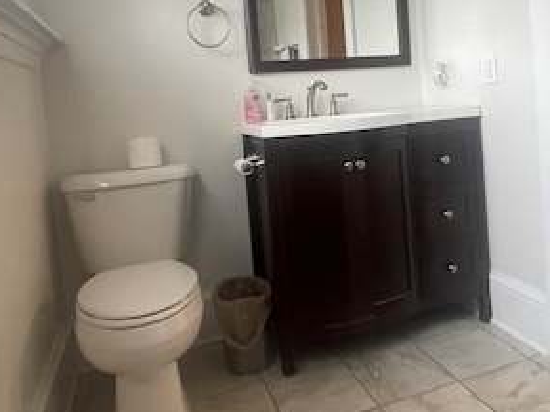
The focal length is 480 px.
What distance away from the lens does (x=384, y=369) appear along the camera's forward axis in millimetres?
1815

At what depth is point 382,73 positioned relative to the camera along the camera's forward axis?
6.99ft

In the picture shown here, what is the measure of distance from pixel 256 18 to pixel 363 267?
1.11 m

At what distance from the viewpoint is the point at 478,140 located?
6.03ft

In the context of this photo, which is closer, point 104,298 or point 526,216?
point 104,298

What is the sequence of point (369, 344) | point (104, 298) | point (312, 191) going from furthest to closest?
point (369, 344) → point (312, 191) → point (104, 298)

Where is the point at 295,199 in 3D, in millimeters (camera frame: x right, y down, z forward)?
(78, -40, 1679)

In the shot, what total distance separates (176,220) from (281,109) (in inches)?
24.8

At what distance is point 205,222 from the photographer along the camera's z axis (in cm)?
209

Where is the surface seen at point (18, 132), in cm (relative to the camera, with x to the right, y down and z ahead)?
(-75, -23, 145)

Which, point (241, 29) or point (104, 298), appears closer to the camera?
point (104, 298)

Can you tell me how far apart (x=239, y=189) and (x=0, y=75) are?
3.38 ft

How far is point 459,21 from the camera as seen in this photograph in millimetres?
1838

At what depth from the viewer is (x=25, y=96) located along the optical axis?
1.57 meters

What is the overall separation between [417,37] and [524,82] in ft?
2.30

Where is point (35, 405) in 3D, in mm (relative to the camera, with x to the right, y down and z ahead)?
(-617, 497, 1424)

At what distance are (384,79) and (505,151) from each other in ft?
2.17

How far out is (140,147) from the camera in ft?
6.11

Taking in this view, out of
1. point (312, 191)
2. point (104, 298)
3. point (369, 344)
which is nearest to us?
point (104, 298)

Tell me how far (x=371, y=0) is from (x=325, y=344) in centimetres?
148

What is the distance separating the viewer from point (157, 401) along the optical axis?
1.53 meters

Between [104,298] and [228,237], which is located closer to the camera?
[104,298]

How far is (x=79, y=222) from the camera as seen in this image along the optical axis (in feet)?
5.78
